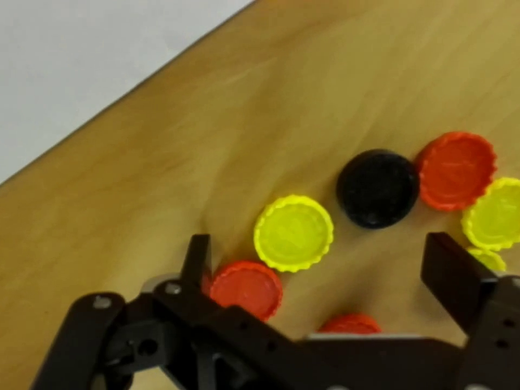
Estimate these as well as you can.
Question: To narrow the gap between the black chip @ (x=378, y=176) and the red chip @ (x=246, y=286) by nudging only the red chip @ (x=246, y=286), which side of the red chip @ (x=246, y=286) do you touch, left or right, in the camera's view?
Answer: left

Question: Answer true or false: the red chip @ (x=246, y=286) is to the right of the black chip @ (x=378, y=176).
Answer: false

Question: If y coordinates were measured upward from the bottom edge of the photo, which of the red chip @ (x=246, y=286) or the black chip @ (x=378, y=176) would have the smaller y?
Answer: the red chip

